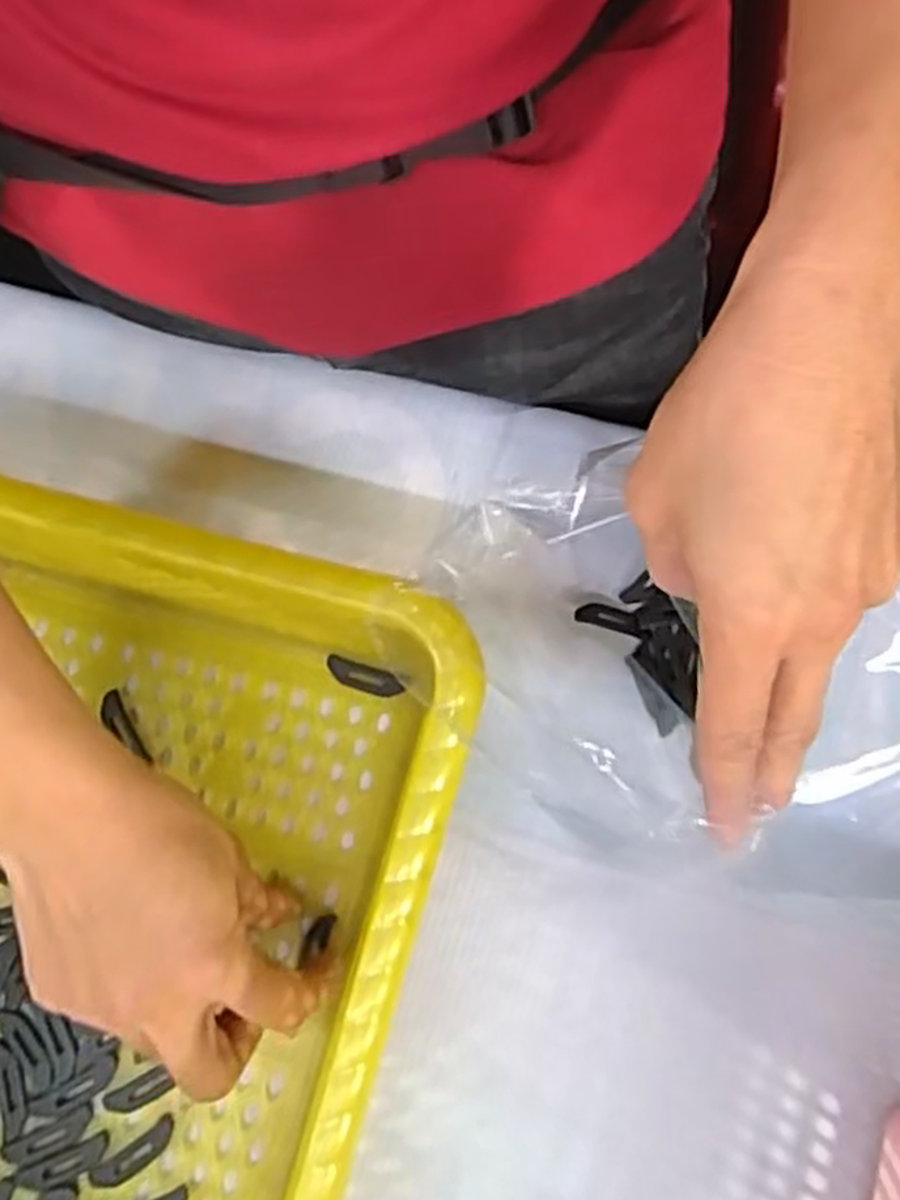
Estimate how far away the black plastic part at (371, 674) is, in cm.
40.7
